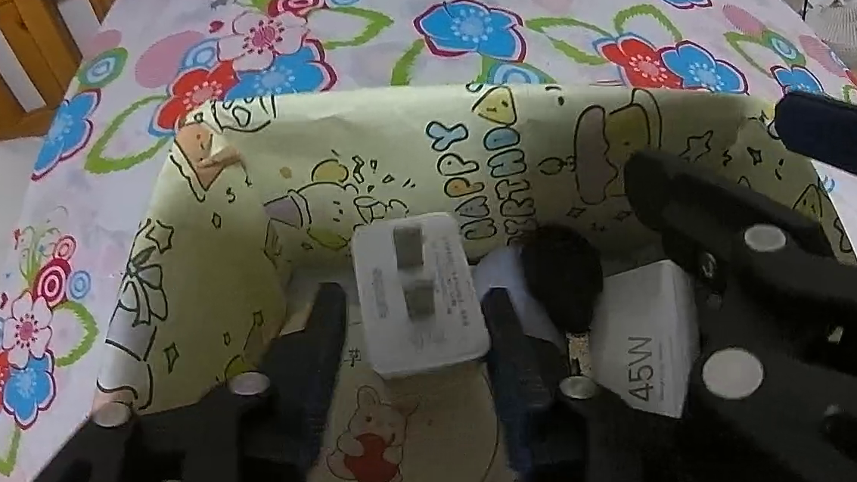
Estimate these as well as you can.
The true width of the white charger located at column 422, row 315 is 3 cm.
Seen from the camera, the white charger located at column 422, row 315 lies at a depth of 10 cm.
